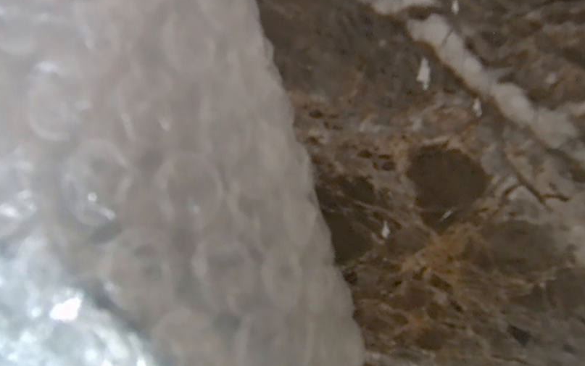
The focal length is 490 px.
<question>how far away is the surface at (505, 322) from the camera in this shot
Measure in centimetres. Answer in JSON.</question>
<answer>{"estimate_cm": 10.5}</answer>
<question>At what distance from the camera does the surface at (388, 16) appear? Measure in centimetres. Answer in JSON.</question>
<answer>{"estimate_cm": 10.1}</answer>
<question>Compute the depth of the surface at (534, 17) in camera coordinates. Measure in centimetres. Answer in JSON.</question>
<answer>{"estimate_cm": 9.4}</answer>
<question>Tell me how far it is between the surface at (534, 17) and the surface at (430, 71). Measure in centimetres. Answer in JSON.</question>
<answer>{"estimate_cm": 2.1}</answer>
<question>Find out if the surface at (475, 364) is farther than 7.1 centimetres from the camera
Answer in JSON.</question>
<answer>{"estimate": true}</answer>
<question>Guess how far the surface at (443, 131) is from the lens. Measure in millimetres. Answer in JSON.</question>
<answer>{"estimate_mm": 102}</answer>
